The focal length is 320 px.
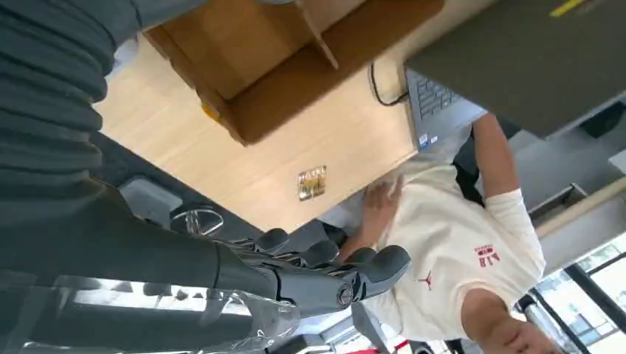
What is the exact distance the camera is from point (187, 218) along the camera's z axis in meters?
1.734

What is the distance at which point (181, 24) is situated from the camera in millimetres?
252
